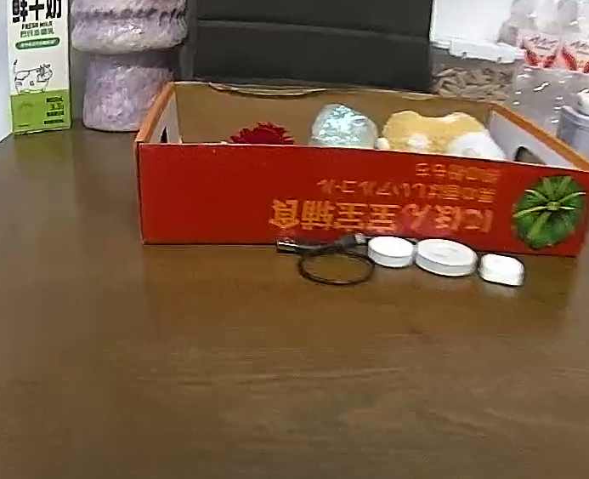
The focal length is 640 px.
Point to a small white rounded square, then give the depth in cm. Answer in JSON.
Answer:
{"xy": [503, 270], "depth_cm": 40.5}

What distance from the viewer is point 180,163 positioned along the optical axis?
0.401 meters

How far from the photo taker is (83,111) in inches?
28.45

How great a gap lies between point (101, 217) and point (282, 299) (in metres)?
0.182

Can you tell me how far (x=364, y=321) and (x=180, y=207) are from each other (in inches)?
5.79

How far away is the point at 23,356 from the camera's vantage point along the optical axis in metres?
0.304

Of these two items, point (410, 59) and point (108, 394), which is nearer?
point (108, 394)

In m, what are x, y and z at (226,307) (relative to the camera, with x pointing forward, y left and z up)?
(0.356, 0.038, -0.038)

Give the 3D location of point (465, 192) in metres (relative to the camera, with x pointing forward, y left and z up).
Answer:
(0.426, -0.116, 0.034)

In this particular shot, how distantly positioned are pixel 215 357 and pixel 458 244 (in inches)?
8.11

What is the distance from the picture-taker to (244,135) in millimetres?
572

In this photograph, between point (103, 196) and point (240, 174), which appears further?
point (103, 196)

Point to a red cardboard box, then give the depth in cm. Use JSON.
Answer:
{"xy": [364, 198], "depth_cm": 42.2}

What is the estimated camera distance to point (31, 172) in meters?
0.570

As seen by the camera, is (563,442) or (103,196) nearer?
(563,442)

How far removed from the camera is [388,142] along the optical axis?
1.945 feet

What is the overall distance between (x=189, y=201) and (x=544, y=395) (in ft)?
0.820

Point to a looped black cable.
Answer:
(335,263)

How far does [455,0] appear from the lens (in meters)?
0.757

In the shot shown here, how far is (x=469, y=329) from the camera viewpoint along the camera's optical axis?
350 mm
